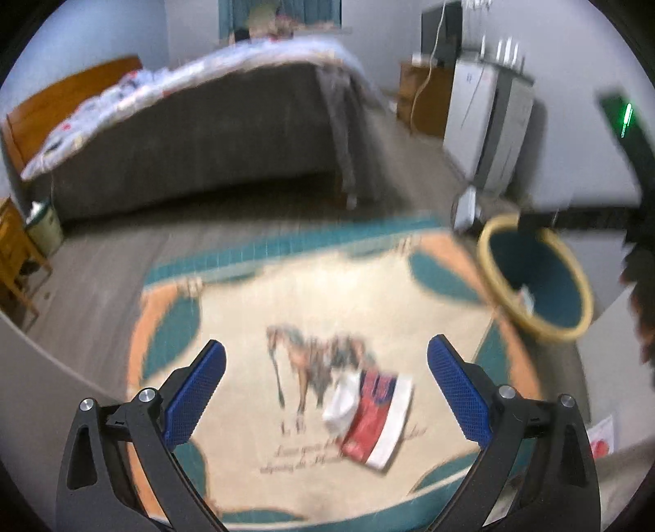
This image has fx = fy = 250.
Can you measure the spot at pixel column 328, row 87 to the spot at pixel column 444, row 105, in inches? Approximately 43.5in
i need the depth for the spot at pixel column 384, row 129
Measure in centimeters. Approximately 144.4cm
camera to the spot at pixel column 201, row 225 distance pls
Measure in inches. Approximately 31.4in
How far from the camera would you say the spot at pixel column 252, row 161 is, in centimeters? Approximately 69.3cm
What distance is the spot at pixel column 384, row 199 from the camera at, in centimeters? Approximately 87.8cm
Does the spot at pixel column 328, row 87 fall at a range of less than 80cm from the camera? Yes
